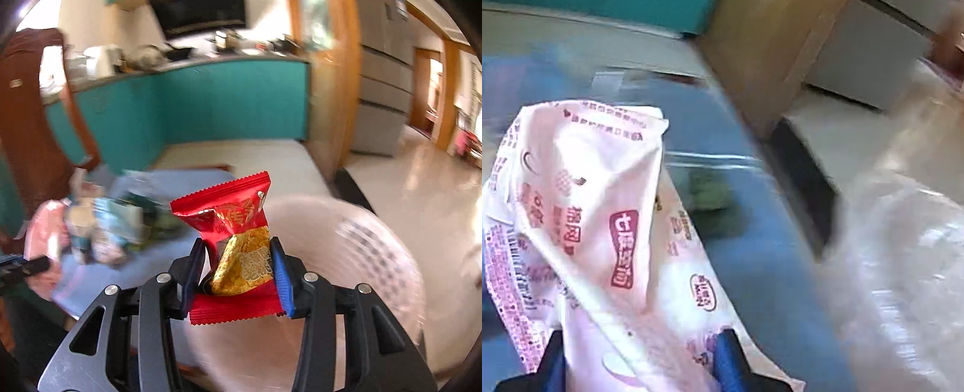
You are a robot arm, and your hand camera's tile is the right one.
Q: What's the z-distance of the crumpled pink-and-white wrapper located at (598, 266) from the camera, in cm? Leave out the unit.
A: 11.5
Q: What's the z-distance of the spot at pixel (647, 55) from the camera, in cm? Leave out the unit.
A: 152.6
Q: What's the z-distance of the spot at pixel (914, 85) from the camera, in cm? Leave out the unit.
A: 315.9
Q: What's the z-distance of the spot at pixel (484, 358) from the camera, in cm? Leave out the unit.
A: 18.7
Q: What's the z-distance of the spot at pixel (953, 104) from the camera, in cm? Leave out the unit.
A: 353.0
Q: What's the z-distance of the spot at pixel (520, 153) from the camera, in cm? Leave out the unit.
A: 12.2
